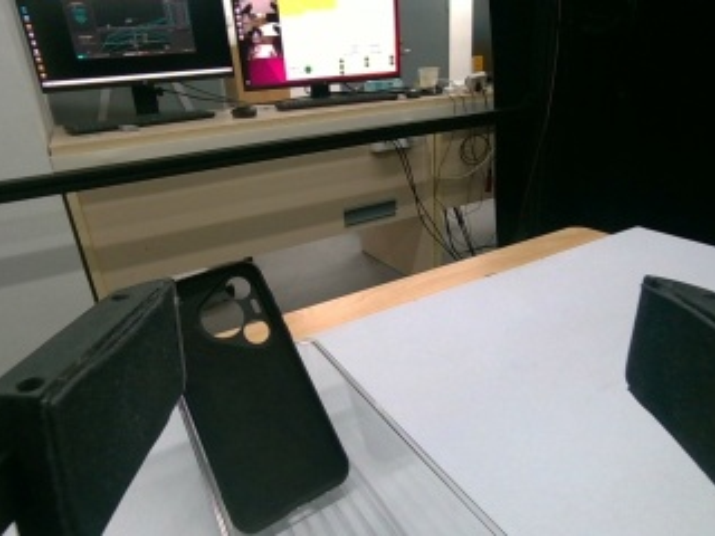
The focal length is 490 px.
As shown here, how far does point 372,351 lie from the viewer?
462 mm

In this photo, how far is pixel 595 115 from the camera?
154.5 cm

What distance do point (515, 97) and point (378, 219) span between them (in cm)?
60.1

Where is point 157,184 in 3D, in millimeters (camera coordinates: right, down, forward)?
(-564, -236, 1355)

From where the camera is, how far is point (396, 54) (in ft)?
6.105

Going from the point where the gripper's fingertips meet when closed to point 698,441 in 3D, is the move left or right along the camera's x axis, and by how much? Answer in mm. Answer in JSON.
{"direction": "right", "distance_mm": 48}

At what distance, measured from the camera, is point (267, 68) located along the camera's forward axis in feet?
5.756

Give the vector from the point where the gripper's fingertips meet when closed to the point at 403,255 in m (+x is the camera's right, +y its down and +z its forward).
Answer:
(0.185, -0.060, 1.960)

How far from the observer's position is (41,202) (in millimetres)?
1206

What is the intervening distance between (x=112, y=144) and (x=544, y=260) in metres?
1.122

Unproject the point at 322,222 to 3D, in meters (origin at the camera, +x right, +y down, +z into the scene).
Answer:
(-0.119, -0.156, 1.656)

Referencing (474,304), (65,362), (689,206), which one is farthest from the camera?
(689,206)

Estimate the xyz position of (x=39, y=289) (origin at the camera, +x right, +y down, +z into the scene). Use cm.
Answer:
(-84.4, 5.6, 126.5)

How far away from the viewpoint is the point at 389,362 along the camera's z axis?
1.449ft

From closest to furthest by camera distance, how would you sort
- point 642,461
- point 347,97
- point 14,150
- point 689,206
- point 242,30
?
point 642,461 < point 14,150 < point 689,206 < point 242,30 < point 347,97

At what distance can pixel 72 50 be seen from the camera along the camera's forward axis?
1.470 metres

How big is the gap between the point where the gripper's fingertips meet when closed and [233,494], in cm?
23.2

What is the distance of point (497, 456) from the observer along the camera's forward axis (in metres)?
0.332

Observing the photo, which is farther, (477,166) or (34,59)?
(477,166)

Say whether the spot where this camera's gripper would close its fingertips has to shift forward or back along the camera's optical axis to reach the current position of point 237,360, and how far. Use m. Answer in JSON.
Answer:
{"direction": "forward", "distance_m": 0.211}

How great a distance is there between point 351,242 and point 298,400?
2181 mm

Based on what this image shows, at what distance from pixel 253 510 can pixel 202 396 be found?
75 mm

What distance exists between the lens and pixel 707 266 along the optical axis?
57.4cm

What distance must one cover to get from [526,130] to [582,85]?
207mm

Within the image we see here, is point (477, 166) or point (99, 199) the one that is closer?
point (99, 199)

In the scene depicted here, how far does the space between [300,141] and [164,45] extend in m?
0.770

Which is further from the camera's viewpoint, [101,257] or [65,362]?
[101,257]
